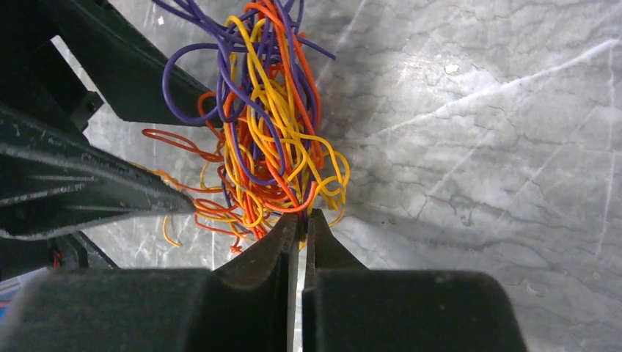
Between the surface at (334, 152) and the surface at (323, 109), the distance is 22 mm.
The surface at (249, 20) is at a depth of 125 mm.
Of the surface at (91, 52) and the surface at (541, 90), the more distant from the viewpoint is the surface at (91, 52).
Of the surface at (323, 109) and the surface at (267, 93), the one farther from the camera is the surface at (323, 109).
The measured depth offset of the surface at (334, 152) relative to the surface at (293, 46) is 39 mm.
